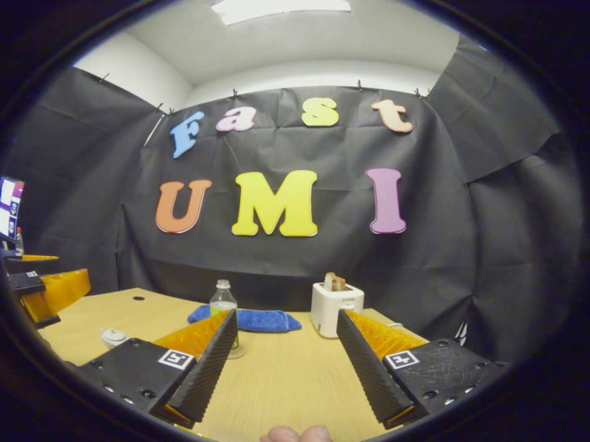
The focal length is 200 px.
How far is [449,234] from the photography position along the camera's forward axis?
25.41 inches

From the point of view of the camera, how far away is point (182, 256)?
79.2 cm

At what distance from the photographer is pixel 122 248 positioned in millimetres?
824

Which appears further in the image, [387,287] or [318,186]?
[318,186]

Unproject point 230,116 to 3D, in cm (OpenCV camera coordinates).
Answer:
(-41.1, -77.6, 106.8)

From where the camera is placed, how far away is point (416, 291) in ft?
2.082

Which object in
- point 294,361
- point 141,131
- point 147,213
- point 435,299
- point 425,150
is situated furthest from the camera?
point 141,131

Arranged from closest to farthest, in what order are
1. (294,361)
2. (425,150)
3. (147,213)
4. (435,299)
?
(294,361) → (435,299) → (425,150) → (147,213)

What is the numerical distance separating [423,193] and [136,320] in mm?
1235

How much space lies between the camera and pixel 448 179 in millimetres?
708

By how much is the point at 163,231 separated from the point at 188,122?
3.043 feet

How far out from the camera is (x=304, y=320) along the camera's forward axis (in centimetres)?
63.5

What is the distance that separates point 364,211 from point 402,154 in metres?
0.396

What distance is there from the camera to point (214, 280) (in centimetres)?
75.5

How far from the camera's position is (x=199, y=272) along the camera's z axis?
765 mm

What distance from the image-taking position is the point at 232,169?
91.5 cm

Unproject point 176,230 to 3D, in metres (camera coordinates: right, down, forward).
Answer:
(-0.579, 0.050, 0.834)

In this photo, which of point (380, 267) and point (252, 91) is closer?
point (380, 267)

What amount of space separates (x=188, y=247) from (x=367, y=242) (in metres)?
0.772

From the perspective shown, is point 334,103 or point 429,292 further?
point 334,103

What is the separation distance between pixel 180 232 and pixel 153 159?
0.707 m

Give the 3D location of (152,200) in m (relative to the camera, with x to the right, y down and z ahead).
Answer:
(-0.813, -0.141, 0.909)

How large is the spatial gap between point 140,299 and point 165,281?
0.622 ft
